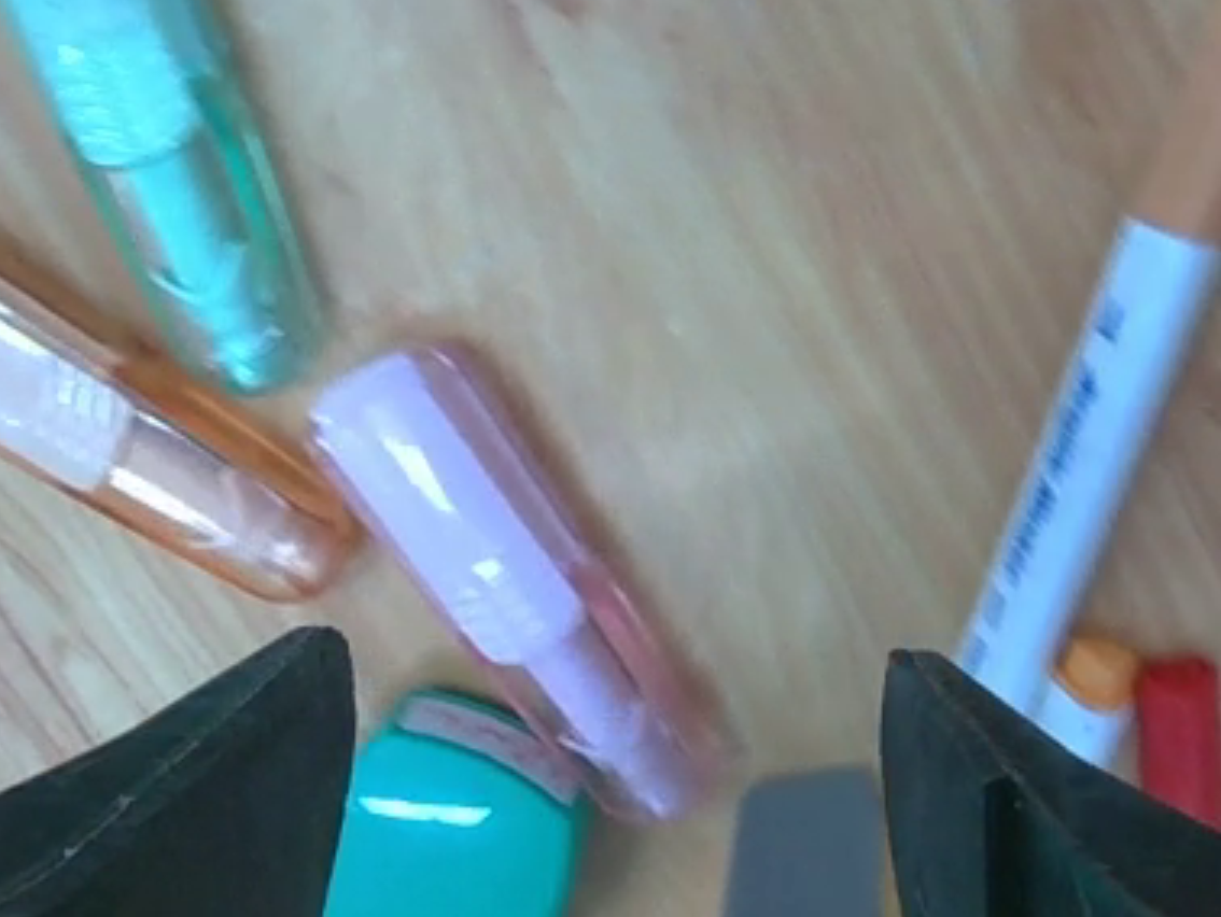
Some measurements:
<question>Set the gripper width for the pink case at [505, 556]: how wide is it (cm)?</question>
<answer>The pink case at [505, 556]: about 2.3 cm.</answer>
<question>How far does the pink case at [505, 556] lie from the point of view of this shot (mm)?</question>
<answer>Its depth is about 204 mm.</answer>
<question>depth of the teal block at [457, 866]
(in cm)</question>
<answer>The teal block at [457, 866] sits about 21.7 cm away.</answer>
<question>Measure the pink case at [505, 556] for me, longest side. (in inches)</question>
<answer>Around 3.4 in long.</answer>
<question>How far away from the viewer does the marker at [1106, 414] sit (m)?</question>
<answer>Roughly 0.186 m.</answer>
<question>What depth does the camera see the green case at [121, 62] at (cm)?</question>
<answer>Roughly 18.5 cm.</answer>
